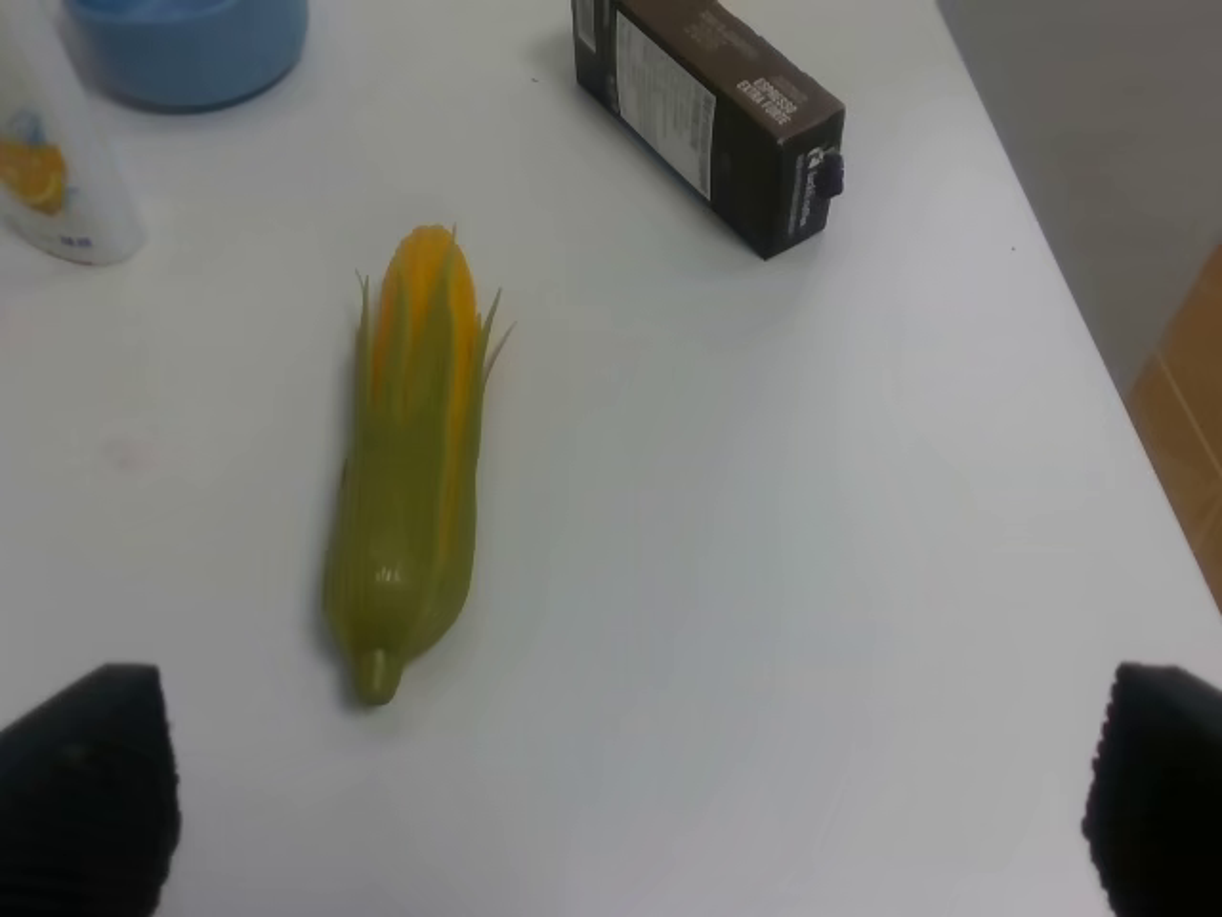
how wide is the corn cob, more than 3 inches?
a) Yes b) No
b
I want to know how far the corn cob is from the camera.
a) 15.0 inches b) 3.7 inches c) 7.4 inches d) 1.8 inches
a
